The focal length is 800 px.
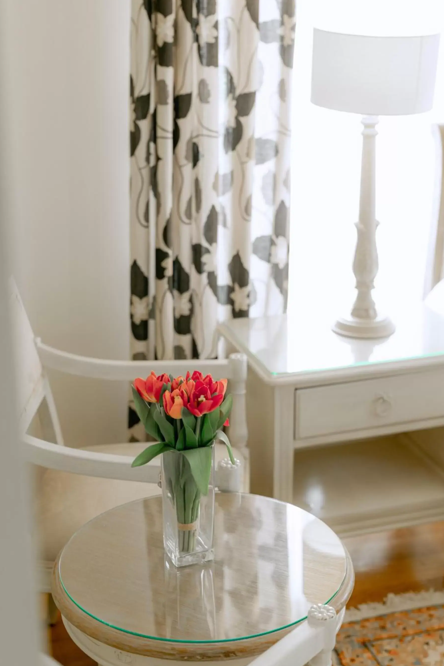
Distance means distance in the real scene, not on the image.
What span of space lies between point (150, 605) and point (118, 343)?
128 centimetres

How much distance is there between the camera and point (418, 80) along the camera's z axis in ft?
6.14

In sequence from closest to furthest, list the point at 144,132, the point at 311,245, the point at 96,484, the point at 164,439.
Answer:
the point at 164,439, the point at 96,484, the point at 144,132, the point at 311,245

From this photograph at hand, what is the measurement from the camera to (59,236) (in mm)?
2351

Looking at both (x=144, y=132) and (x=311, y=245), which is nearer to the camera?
(x=144, y=132)

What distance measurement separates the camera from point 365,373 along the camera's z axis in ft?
6.39

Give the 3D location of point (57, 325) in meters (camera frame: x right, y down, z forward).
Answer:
(-0.50, -0.02, 2.41)

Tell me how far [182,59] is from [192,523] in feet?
4.38

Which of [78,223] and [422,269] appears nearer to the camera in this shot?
[78,223]

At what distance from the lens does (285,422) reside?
193 cm

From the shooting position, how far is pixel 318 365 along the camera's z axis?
1.95 m

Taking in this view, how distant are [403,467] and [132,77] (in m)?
1.31

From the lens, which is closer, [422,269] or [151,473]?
[151,473]

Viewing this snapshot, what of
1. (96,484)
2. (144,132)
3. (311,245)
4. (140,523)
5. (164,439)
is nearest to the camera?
(164,439)

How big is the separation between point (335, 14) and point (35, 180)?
3.50 ft

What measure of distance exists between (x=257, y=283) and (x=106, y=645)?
4.57 feet

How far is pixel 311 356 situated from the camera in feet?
6.58

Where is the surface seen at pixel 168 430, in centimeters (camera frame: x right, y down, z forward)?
(-8, 15, 126)

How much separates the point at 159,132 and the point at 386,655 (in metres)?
1.46

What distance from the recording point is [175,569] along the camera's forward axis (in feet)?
4.49

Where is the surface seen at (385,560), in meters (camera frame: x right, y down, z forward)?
(0.47, 0.65, 2.28)

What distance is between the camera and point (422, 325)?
2.23m

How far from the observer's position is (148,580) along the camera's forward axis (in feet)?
4.39
